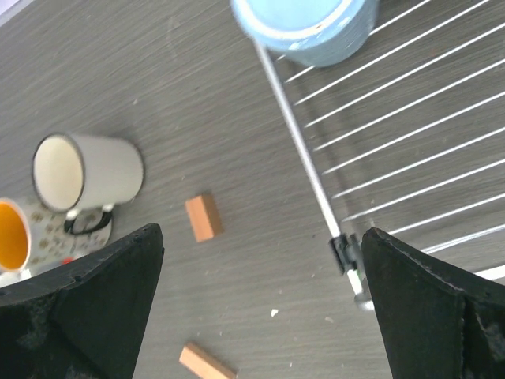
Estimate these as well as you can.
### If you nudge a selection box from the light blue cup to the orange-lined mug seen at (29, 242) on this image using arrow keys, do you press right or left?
Left

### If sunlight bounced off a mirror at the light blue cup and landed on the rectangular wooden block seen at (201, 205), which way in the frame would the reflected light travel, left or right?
Left

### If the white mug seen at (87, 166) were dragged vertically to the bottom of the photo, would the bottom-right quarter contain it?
No

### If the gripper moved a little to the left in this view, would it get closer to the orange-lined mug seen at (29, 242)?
Yes

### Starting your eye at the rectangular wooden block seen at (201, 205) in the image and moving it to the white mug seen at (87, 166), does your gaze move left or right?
Left

